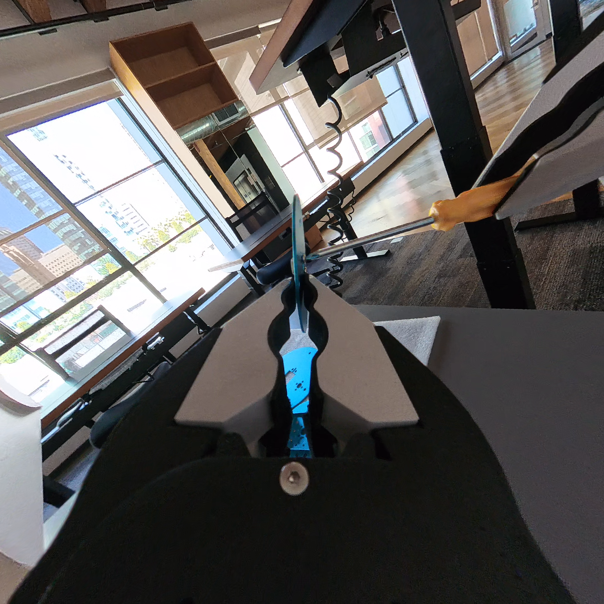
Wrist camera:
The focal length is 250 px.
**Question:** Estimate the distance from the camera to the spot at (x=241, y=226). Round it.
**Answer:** 2.4 m

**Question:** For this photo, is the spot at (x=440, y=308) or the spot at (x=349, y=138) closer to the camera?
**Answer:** the spot at (x=440, y=308)

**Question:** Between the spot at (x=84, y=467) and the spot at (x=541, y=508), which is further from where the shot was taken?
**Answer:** the spot at (x=84, y=467)

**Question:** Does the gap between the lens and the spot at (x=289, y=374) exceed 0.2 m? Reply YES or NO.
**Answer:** YES

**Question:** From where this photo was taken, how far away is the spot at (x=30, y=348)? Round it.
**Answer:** 2.6 m

